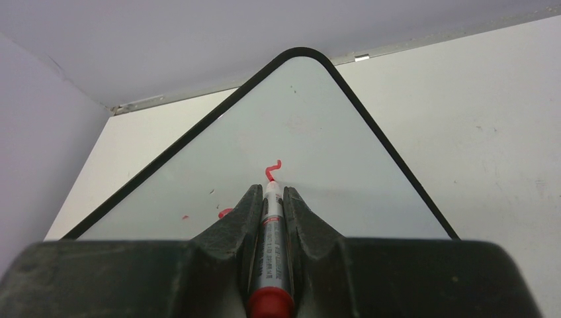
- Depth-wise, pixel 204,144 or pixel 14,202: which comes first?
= pixel 204,144
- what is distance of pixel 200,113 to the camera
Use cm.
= 60.8
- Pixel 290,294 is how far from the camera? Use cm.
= 7.7
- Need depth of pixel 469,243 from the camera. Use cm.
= 3.4
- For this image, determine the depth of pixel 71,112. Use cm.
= 73.1
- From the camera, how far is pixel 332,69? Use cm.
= 17.0
